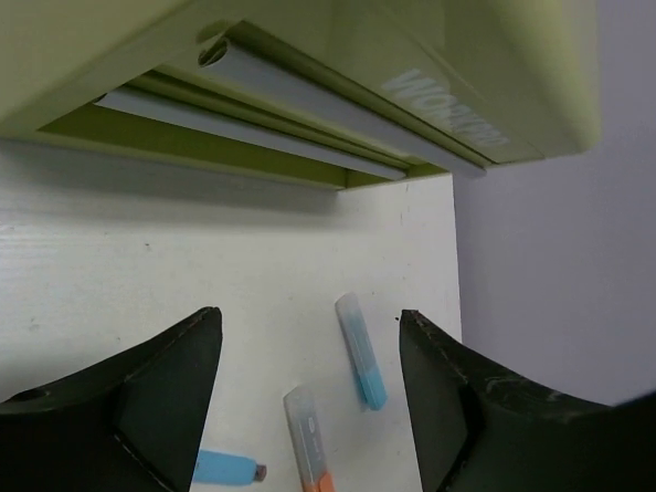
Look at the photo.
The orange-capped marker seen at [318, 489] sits 25.1 cm from the gripper's fingertips.
